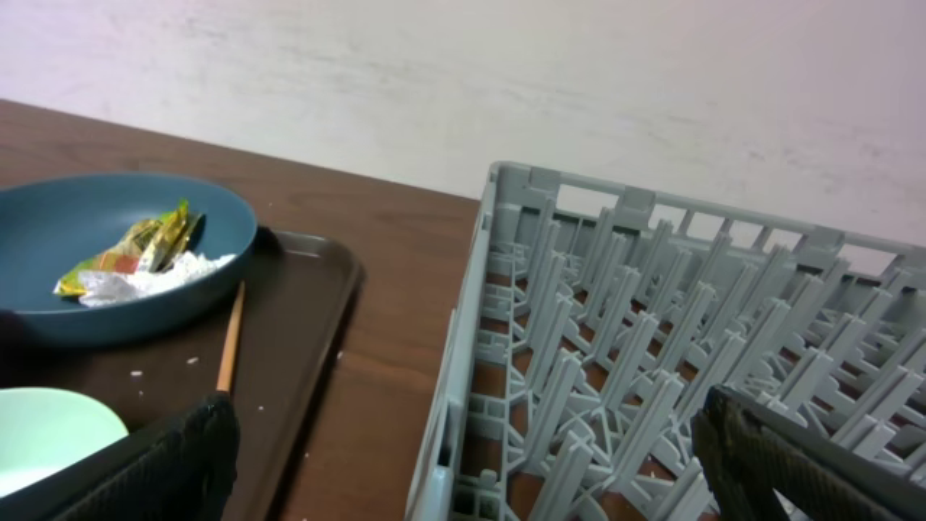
How far must you still advance to be level with the thin wooden stick located at x=229, y=352? Answer in cm. Roughly is fine. 19 centimeters
whats the distance to the mint-green bowl located at x=60, y=424 from the gripper fingers
Answer in cm. Roughly is fine. 23 centimeters
How far do I shift left or right to line up with the thin wooden stick located at x=229, y=352? Answer in cm. Roughly is fine. 16 centimeters left
